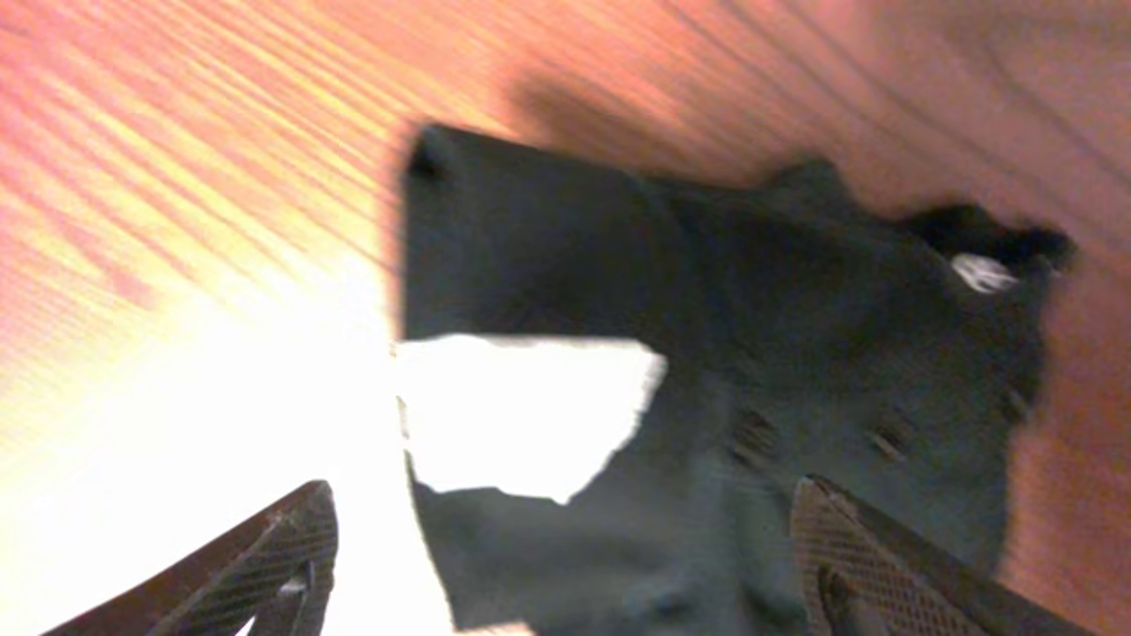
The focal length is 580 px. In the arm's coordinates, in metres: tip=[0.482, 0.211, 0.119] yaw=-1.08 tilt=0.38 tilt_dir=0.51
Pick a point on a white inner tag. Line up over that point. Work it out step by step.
White inner tag: at (523, 407)
Where the gripper would land: (564, 388)
Offset right in the picture ≈ -0.012 m
Offset up in the picture ≈ 0.001 m
Picture right, in the arm's axes = (cos(yaw), sin(yaw)) = (cos(-1.08), sin(-1.08)) = (0.471, -0.882)
Picture up, in the arm's axes = (-sin(yaw), cos(yaw)) = (0.882, 0.471)
Move = offset right × picture right + offset up × picture up = -0.012 × (0.471, -0.882) + 0.001 × (0.882, 0.471) = (-0.005, 0.011) m
New position = tip + move = (0.482, 0.211) + (-0.005, 0.011) = (0.477, 0.222) m
Length of the move = √((-0.005)² + 0.011²) = 0.012 m
Lined up to begin with (within 0.02 m)? 0.012 < 0.02, so yes
